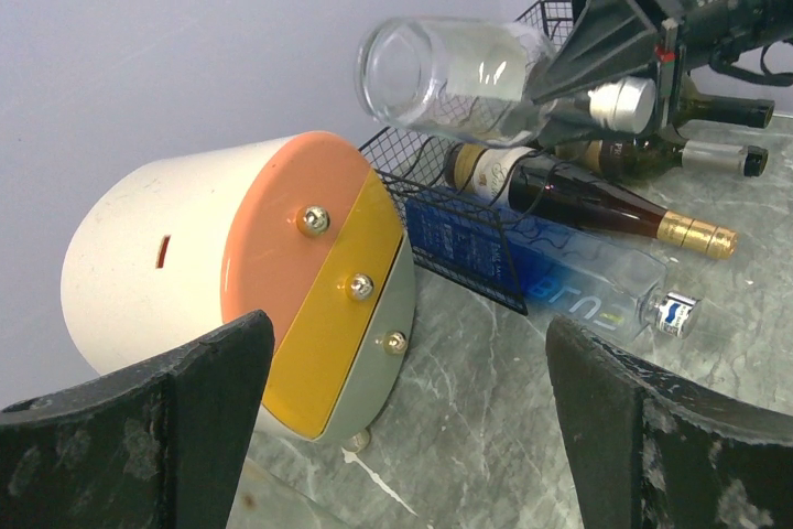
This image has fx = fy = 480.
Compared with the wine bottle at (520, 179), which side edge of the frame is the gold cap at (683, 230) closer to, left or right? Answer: right
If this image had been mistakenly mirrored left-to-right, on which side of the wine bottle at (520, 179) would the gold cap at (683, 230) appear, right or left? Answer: left
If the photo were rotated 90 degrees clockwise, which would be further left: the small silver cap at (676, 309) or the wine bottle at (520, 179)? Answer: the small silver cap
